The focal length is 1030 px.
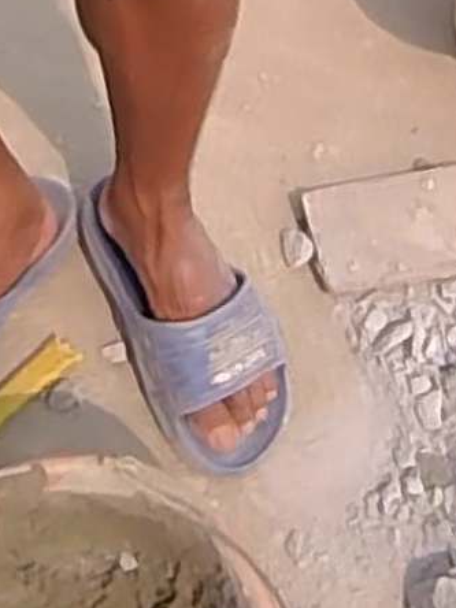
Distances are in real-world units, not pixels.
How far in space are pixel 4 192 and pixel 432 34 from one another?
19.31 inches

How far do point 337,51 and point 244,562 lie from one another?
1.883ft

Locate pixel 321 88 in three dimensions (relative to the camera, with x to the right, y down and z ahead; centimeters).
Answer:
(9.1, -21.1, 99.7)

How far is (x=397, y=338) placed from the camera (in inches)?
34.07

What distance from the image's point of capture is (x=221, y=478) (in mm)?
806

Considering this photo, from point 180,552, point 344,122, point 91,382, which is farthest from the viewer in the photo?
point 344,122

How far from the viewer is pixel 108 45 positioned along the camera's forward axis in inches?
23.23

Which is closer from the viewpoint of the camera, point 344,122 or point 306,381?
point 306,381

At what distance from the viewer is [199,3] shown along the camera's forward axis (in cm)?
54.5

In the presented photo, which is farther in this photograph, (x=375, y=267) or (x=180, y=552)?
(x=375, y=267)

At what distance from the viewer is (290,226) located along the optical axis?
3.033 feet

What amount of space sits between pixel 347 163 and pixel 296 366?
0.693 feet

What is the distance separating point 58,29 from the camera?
1057 millimetres

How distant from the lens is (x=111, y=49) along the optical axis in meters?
0.59

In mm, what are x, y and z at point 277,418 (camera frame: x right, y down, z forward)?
(40, 90, 828)

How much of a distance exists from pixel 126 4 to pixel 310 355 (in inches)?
15.48

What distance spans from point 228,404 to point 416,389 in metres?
0.16

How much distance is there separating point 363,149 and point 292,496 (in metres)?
0.34

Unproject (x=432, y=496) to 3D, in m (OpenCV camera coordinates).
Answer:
(0.160, 0.150, 0.810)

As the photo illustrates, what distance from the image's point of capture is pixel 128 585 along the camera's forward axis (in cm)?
70.8

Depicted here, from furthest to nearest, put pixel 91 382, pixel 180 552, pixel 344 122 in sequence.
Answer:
pixel 344 122 → pixel 91 382 → pixel 180 552

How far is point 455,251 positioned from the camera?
89.5 cm
